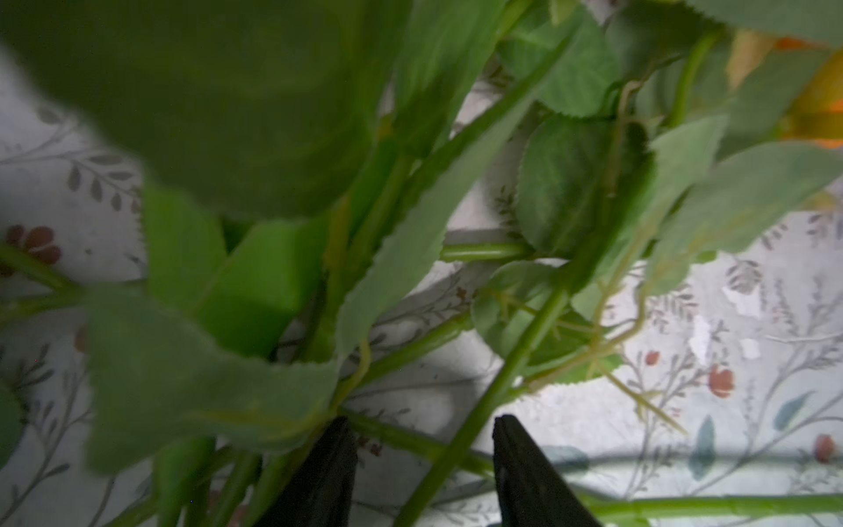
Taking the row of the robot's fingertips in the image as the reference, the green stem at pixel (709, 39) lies above it.
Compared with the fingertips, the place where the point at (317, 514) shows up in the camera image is lower.
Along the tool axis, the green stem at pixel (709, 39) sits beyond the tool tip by 3.1 centimeters.
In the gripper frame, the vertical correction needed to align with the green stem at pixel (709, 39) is 10.2 centimeters up.
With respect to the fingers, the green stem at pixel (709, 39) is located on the right.
